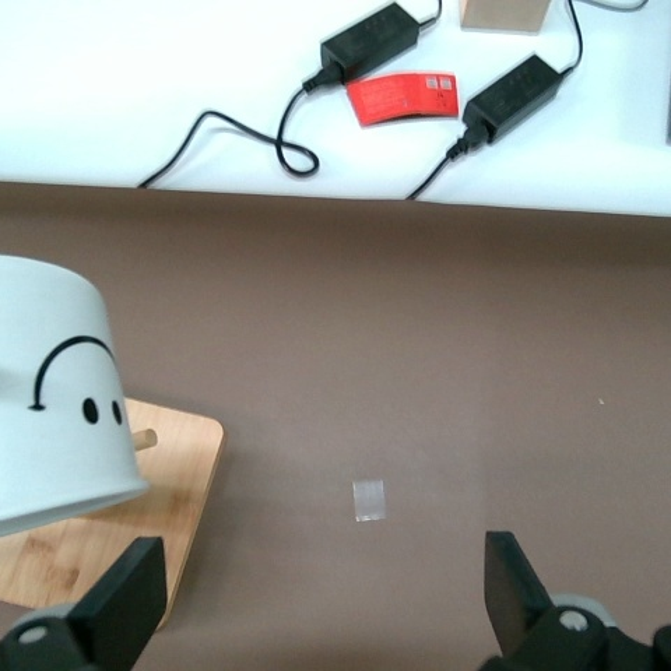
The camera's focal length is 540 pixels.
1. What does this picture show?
It shows a robot gripper's view of a brown surface with a white cup-like object and a wooden board on the left, and black cables and a red item on a white surface at the top.
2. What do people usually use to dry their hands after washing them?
A towel
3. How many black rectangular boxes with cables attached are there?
There are two of them.
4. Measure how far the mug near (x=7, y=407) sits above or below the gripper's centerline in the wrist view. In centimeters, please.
Moving 4.2 centimetres up aligns it.
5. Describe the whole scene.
A brown surface fills most of the view, with a white cup-like object bearing a simple drawn face on the left beside a light wooden board. Along the top is a white surface holding two black boxes with cables, a red packet-like item and part of a tan block. Dark gripper parts show at the two bottom corners.
